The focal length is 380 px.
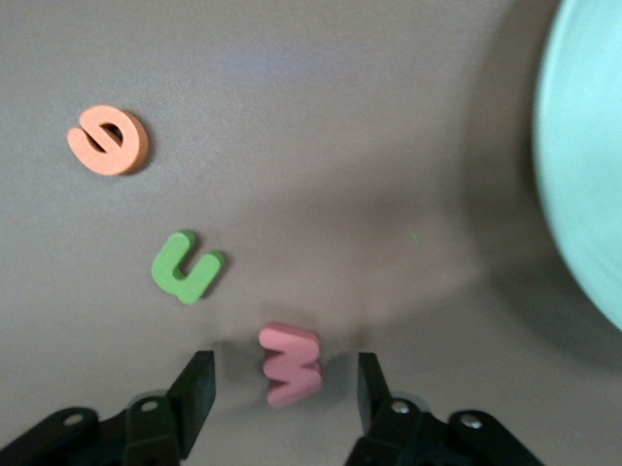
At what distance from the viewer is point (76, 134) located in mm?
141

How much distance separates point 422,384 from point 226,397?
87 millimetres

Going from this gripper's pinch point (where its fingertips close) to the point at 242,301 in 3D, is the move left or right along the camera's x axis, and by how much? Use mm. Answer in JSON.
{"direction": "left", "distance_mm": 19}

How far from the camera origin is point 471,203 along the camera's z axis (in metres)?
0.15

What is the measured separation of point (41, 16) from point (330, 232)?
0.14 meters

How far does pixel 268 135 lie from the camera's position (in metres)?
0.15

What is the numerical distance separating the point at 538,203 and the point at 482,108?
4.5 cm

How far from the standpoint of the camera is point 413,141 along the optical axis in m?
0.15

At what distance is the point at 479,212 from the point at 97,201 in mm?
155

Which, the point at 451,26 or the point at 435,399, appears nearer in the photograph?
the point at 451,26

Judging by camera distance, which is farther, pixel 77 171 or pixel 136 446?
pixel 77 171

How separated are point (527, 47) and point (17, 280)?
226mm

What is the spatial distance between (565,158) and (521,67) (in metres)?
0.04

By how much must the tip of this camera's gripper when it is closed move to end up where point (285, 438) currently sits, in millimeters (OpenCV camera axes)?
(-2, 33, 6)

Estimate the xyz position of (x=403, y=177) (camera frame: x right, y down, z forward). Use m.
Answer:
(0.036, -0.023, 0.149)

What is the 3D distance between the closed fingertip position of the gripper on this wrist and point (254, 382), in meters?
0.02

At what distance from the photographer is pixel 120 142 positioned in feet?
0.48

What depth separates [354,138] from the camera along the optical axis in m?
0.15

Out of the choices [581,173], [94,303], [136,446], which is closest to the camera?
[136,446]

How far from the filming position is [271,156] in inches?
5.85

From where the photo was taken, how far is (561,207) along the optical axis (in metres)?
0.13

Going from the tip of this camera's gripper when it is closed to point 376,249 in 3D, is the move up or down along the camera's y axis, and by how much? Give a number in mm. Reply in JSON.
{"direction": "up", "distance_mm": 54}

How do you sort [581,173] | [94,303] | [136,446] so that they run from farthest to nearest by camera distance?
[94,303], [581,173], [136,446]

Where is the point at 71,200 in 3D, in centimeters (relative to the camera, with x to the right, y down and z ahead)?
(-9.9, -1.4, 15.2)

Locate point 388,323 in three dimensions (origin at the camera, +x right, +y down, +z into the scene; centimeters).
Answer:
(3.2, 3.8, 16.0)

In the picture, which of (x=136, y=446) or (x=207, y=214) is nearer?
(x=136, y=446)

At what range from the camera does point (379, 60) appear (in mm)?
142
